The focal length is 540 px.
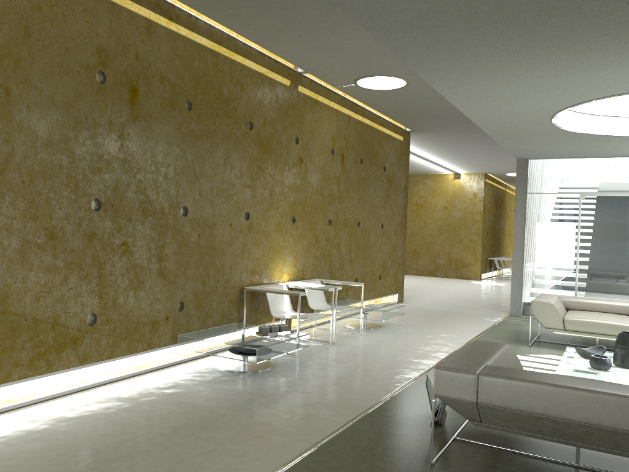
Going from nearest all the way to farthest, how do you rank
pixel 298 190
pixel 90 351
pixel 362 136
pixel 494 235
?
pixel 90 351 → pixel 298 190 → pixel 362 136 → pixel 494 235

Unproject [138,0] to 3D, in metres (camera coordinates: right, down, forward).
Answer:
(-1.47, -1.97, 4.56)

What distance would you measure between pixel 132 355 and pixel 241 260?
5.48ft

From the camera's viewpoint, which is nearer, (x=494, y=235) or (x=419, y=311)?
(x=419, y=311)

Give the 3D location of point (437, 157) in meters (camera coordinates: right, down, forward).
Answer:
(3.11, -1.99, 13.81)

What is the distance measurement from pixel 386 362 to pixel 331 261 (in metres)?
2.52

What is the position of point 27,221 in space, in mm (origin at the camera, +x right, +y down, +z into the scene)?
(-1991, -100, 3776)

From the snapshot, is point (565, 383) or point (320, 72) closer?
point (565, 383)

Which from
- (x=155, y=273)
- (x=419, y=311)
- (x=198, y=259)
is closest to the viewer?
(x=155, y=273)

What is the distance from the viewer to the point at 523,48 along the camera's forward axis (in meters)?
3.95

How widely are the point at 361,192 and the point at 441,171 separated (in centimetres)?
864

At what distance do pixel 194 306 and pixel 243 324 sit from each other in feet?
2.16

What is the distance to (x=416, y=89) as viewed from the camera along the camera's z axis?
742 cm

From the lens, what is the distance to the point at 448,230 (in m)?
17.2

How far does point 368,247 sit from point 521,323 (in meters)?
2.69

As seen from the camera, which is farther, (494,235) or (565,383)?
(494,235)

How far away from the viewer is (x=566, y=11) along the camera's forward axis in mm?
3277

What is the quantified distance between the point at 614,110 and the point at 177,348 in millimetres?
5909

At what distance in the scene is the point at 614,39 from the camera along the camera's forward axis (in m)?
3.70

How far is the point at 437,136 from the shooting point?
10.8m

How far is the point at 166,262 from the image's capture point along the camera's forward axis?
4.97 metres

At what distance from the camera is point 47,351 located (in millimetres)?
3952

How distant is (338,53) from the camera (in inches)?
239
